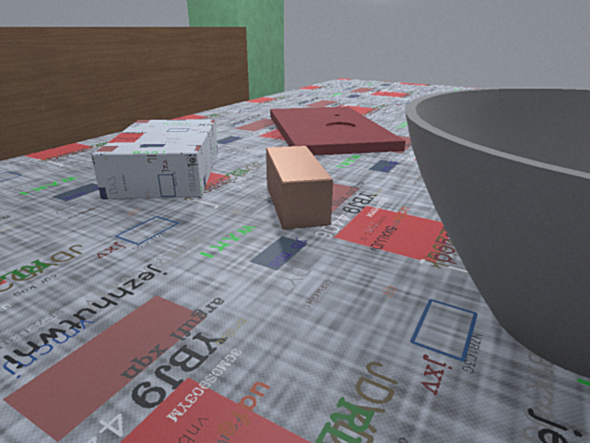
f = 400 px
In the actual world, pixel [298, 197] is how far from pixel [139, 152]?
5.0 inches.
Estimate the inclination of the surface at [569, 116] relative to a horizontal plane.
67 deg.
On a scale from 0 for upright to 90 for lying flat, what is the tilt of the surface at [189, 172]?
0 deg.
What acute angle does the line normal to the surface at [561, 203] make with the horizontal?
17 deg.
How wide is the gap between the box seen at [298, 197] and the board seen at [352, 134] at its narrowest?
3.1 inches.
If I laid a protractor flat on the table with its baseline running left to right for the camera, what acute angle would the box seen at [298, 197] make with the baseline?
79 deg.
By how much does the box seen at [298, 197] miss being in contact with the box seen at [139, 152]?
2.0 inches.
